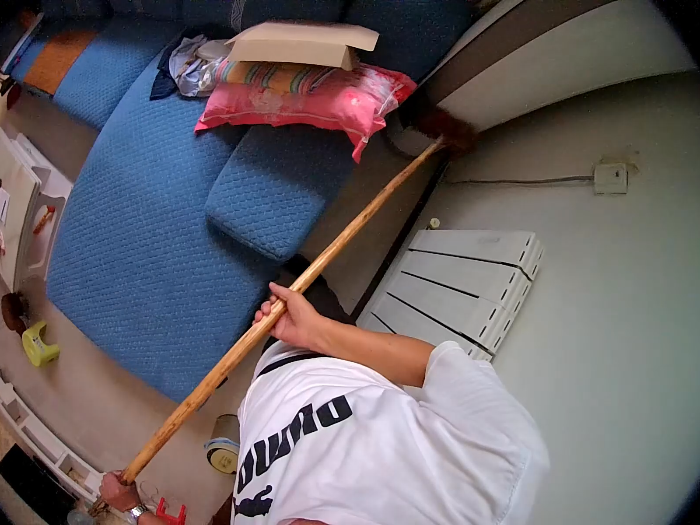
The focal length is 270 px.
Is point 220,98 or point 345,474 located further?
point 220,98

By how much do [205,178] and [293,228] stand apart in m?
0.372

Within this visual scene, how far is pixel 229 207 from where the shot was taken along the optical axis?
79.0cm

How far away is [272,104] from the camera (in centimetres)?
68.4

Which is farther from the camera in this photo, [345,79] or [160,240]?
[160,240]

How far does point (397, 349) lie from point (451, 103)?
0.906 metres

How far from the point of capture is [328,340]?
1.410ft

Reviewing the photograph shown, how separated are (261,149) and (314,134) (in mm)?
187

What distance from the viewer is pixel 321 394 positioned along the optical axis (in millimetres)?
314

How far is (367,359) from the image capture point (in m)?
0.413

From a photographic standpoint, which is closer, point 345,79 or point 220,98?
point 345,79

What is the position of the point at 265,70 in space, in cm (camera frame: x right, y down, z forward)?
(-23.9, -56.6, 61.4)

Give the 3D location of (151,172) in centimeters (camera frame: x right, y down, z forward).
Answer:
(-73.7, -34.8, 76.2)

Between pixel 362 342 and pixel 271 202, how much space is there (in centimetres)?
56.6

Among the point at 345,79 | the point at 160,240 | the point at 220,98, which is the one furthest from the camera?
the point at 160,240

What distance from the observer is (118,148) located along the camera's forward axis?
709 mm

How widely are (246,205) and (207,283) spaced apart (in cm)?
31.5

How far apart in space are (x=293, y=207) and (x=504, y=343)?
697 mm

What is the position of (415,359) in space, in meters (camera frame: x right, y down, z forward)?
(0.104, 0.151, 0.393)

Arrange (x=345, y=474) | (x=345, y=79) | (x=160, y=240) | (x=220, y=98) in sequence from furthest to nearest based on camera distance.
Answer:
(x=160, y=240)
(x=220, y=98)
(x=345, y=79)
(x=345, y=474)

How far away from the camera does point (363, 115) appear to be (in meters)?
0.632

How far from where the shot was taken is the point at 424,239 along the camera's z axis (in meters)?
0.927

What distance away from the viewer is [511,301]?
1.621ft
